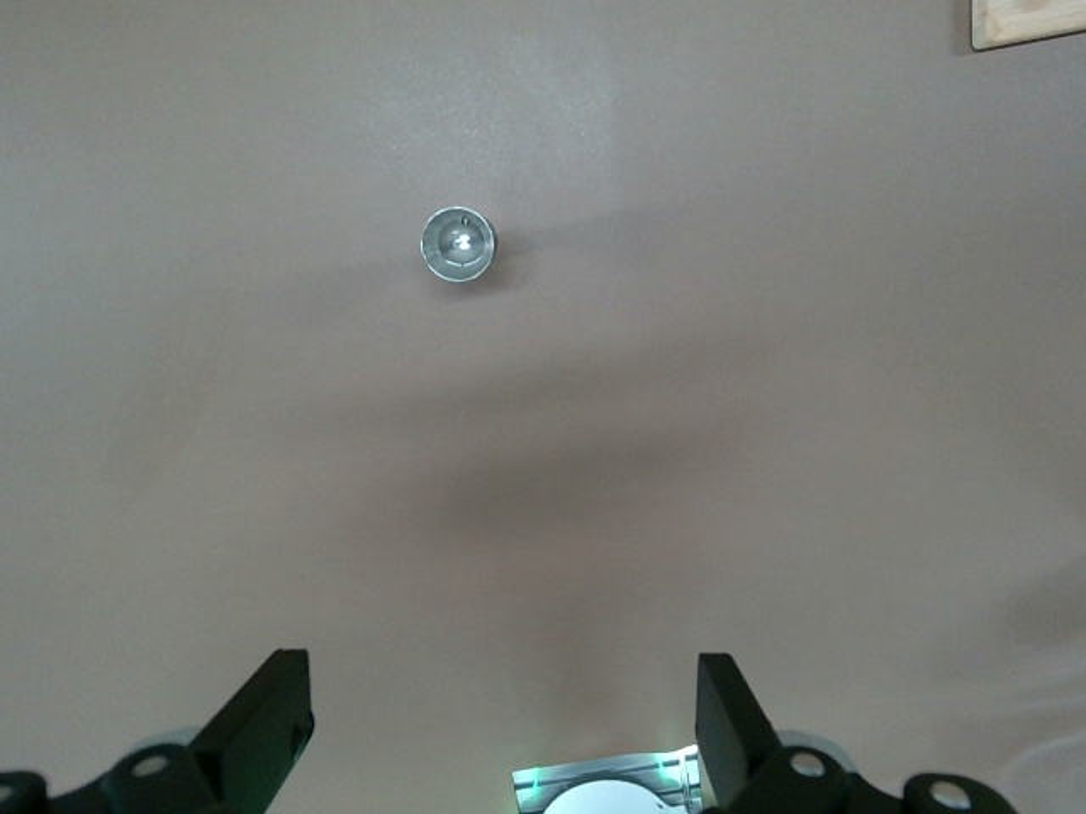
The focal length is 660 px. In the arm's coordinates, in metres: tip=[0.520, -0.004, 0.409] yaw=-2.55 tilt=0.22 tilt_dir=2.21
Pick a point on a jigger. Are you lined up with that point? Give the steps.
Jigger: at (457, 245)
Going straight down, the gripper lands at: (531, 340)
Offset right in the image ≈ -0.057 m
Offset up in the image ≈ 0.082 m
Image right, in the arm's axes = (cos(yaw), sin(yaw)) = (cos(-2.55), sin(-2.55)) = (-0.830, -0.558)
Image up, in the arm's axes = (-sin(yaw), cos(yaw)) = (0.558, -0.830)
Move = offset right × image right + offset up × image up = -0.057 × (-0.830, -0.558) + 0.082 × (0.558, -0.830) = (0.093, -0.036) m
New position = tip + move = (0.520, -0.004) + (0.093, -0.036) = (0.613, -0.040) m
Distance to move = √(0.093² + (-0.036)²) = 0.100 m
Lined up (within 0.02 m)? 0.100 ≥ 0.02, so no
